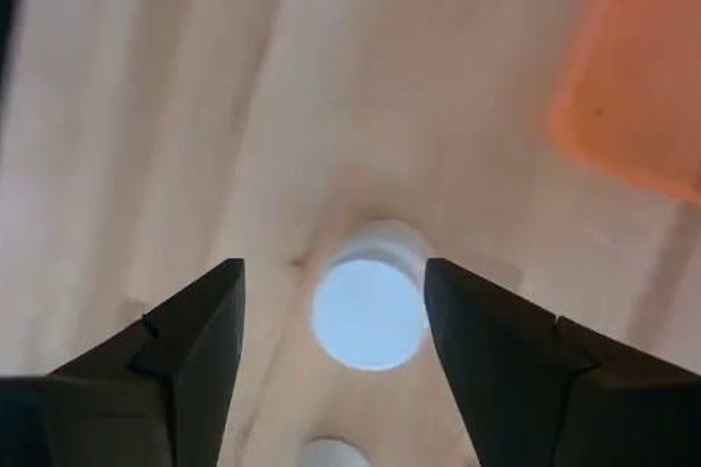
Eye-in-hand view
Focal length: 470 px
Up or down, and how much, to bring the fingers in line with the orange basket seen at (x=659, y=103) in the wrist camera picture? Don't use digits.
Answer: Up: three centimetres.
Q: lateral offset of the orange basket from the end effector's fingertips. Don't use digits.
Answer: Right: thirteen centimetres.
Along the direction of approach, how far does the orange basket lie ahead of the tips? Don't use digits.
Answer: Eight centimetres.
